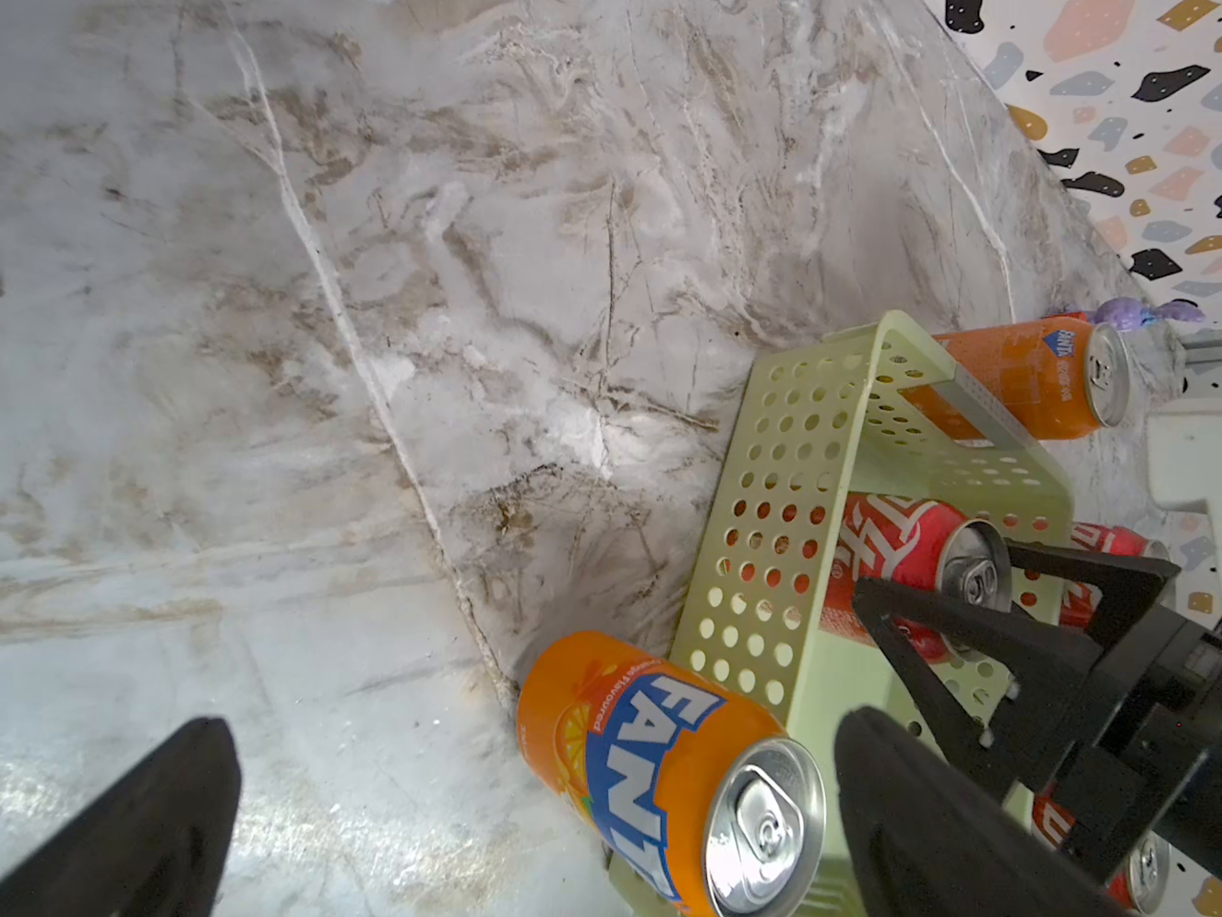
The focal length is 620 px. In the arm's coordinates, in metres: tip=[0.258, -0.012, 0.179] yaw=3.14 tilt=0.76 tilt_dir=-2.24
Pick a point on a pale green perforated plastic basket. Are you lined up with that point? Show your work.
Pale green perforated plastic basket: at (831, 432)
Where the gripper would land if lowered vertically: (312, 574)
Offset right in the picture ≈ 0.215 m
Offset up in the picture ≈ 0.052 m
Picture right, in the arm's axes = (cos(yaw), sin(yaw)) = (cos(3.14), sin(3.14)) = (-1.000, 0.002)
Picture up, in the arm's axes = (-sin(yaw), cos(yaw)) = (-0.002, -1.000)
Move = offset right × picture right + offset up × picture up = 0.215 × (-1.000, 0.002) + 0.052 × (-0.002, -1.000) = (-0.215, -0.052) m
Target = tip + move = (0.258, -0.012) + (-0.215, -0.052) = (0.043, -0.064) m
Distance to move = √((-0.215)² + (-0.052)²) = 0.221 m
Lined up (within 0.02 m)? 0.221 ≥ 0.02, so no
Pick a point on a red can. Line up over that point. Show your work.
Red can: at (904, 540)
Where the gripper would land if lowered vertically: (312, 574)
Offset right in the picture ≈ 0.206 m
Offset up in the picture ≈ 0.010 m
Picture right, in the arm's axes = (cos(yaw), sin(yaw)) = (cos(3.14), sin(3.14)) = (-1.000, 0.002)
Picture up, in the arm's axes = (-sin(yaw), cos(yaw)) = (-0.002, -1.000)
Move = offset right × picture right + offset up × picture up = 0.206 × (-1.000, 0.002) + 0.010 × (-0.002, -1.000) = (-0.206, -0.010) m
Target = tip + move = (0.258, -0.012) + (-0.206, -0.010) = (0.052, -0.022) m
Distance to move = √((-0.206)² + (-0.010)²) = 0.206 m
Lined up before the move (within 0.02 m)? 0.206 ≥ 0.02, so no
